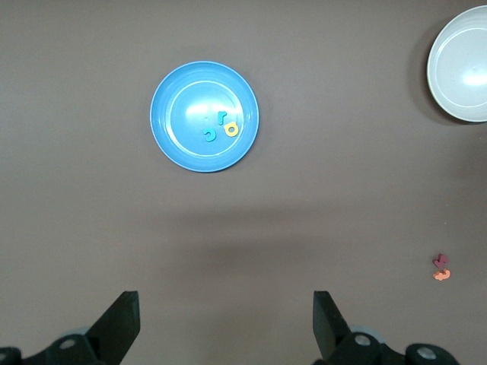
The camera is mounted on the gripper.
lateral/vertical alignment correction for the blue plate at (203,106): left by 6.9 centimetres / up by 17.4 centimetres
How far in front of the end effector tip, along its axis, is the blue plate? approximately 39.7 centimetres
